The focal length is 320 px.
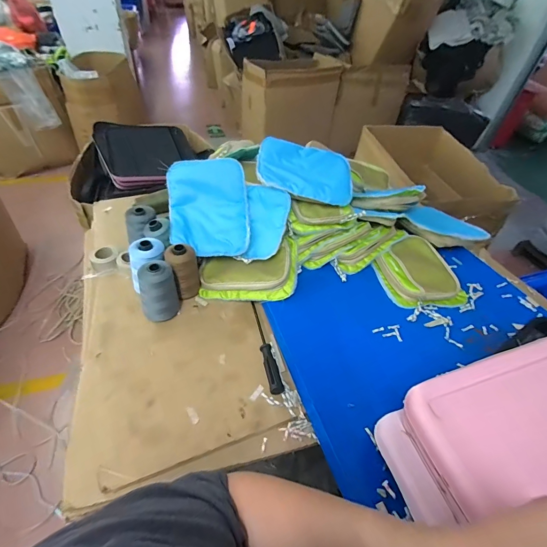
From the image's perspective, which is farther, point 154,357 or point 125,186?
point 125,186

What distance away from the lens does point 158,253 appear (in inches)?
23.59

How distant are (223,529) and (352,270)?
56.6 centimetres

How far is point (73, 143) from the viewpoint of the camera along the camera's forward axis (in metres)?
2.025

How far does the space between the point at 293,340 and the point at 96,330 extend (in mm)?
363

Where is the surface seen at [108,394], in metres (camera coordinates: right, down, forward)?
(-0.258, 0.188, 0.494)

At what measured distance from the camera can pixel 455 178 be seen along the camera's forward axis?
4.604ft

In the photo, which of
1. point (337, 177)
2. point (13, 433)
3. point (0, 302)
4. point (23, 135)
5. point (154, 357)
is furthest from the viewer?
point (23, 135)

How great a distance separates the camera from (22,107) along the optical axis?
175.5cm

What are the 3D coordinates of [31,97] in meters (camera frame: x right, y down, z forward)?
(-1.398, -1.018, 1.728)

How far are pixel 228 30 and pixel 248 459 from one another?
9.030ft

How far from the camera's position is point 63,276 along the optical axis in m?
1.487

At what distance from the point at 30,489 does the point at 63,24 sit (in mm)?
2544

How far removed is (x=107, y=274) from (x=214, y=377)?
33.3 cm

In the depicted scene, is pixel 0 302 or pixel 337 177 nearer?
pixel 337 177

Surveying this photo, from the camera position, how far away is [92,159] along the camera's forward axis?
1.047 meters

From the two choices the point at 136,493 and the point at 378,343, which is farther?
the point at 378,343

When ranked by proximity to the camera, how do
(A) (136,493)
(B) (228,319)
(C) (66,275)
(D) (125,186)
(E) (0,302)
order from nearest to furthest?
(A) (136,493) < (B) (228,319) < (D) (125,186) < (E) (0,302) < (C) (66,275)

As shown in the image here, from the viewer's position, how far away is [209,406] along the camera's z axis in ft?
1.667

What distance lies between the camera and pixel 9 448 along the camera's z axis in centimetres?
102.8

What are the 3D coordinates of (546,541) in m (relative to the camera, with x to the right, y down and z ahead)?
(0.161, 0.157, 0.200)

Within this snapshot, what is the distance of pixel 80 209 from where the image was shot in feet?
2.903

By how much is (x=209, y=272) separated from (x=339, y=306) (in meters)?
0.281
